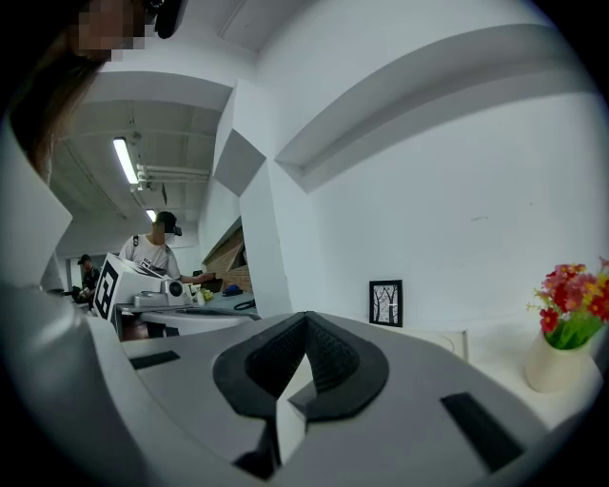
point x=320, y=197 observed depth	0.622 m.
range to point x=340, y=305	0.584 m.
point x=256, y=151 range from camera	0.558 m.
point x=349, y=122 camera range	0.434 m.
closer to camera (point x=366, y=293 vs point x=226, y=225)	Point x=366, y=293.
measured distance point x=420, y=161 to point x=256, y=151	0.628 m.
